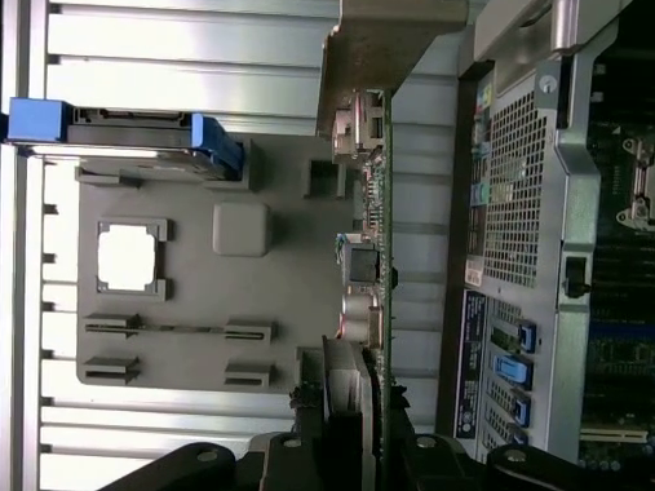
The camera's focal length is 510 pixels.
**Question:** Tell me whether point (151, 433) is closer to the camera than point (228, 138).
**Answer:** No.

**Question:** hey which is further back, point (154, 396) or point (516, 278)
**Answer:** Point (154, 396).

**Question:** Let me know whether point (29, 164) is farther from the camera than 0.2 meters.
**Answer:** Yes.

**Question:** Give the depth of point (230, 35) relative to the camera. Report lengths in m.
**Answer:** 0.406 meters.

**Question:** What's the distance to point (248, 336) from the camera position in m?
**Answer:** 0.383 meters.

